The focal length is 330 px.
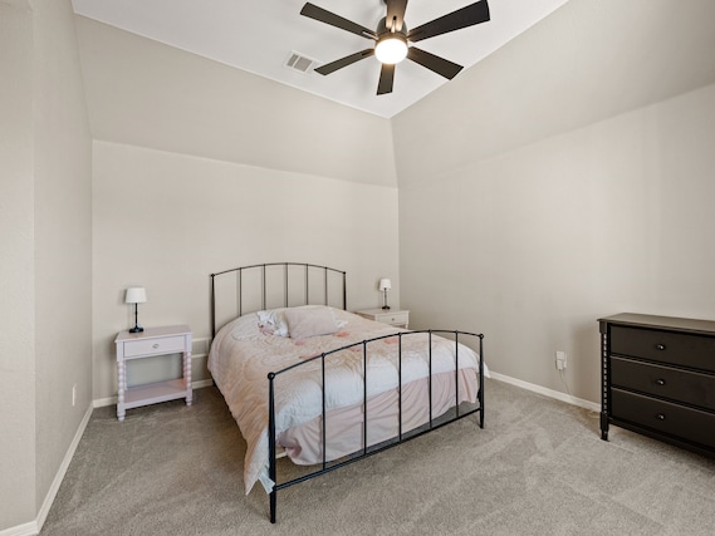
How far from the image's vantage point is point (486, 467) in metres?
2.22

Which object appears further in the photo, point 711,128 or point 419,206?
point 419,206

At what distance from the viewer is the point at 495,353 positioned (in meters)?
3.90

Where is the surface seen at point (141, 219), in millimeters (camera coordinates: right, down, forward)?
(-2259, -516, 3477)

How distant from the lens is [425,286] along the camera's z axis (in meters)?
4.84

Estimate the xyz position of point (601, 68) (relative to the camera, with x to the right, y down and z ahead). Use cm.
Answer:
(196, -161, 262)

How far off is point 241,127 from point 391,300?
126 inches

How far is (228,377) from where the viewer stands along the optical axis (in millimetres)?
2757

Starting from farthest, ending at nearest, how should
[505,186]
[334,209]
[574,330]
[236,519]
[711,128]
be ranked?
[334,209] > [505,186] > [574,330] > [711,128] > [236,519]

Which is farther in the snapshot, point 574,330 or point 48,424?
point 574,330

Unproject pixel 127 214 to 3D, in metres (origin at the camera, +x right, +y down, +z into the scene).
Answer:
(-2.36, -0.56, 3.42)

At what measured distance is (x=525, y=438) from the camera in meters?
2.58

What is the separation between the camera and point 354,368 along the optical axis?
2.22 meters

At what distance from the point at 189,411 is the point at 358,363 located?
1965 mm

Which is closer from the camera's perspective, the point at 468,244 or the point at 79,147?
the point at 79,147

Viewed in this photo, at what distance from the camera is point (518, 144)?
3554mm

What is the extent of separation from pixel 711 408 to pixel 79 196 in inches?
190

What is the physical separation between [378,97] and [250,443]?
359cm

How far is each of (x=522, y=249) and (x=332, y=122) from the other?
2676mm

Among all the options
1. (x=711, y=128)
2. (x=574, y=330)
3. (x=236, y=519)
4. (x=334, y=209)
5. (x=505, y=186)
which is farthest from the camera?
(x=334, y=209)

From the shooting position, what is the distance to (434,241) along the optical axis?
15.4 feet

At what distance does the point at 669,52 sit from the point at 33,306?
4.33 meters

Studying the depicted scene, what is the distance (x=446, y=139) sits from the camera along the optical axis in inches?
159
